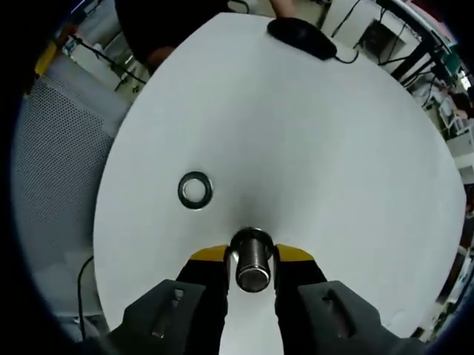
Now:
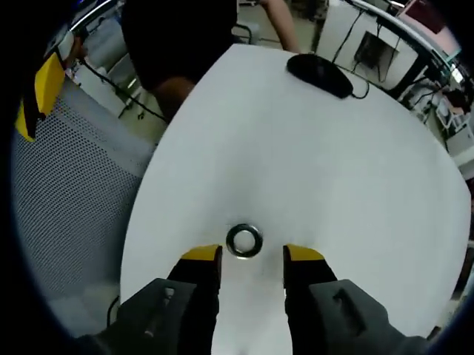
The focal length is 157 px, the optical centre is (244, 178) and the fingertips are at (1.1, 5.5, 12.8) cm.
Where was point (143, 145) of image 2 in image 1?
[120, 105]
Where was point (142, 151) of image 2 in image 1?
[118, 111]
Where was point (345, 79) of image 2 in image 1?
[329, 42]
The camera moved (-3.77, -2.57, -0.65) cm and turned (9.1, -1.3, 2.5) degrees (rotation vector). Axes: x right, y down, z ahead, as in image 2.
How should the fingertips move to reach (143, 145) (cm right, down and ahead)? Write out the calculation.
Same point in image 1: (120, 105)
Lens distortion: too large to triangulate
Depth by eye ≈ 17.0 cm
Right of the camera ≈ -13.3 cm
Down from the camera ≈ -4.3 cm
Offset = (right, down, depth) − fingertips = (-13.3, -4.3, 17.0) − (1.1, 5.5, 12.8) = (-14.4, -9.8, 4.2) cm
Between the fingers? no
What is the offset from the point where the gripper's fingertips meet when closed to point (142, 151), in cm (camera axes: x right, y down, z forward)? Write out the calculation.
Same point in image 1: (118, 111)
Lens distortion: too large to triangulate
Depth by eye ≈ 17.3 cm
Right of the camera ≈ -13.6 cm
Down from the camera ≈ -3.5 cm
Offset = (right, down, depth) − fingertips = (-13.6, -3.5, 17.3) − (1.1, 5.5, 12.8) = (-14.7, -9.0, 4.5) cm
Between the fingers? no
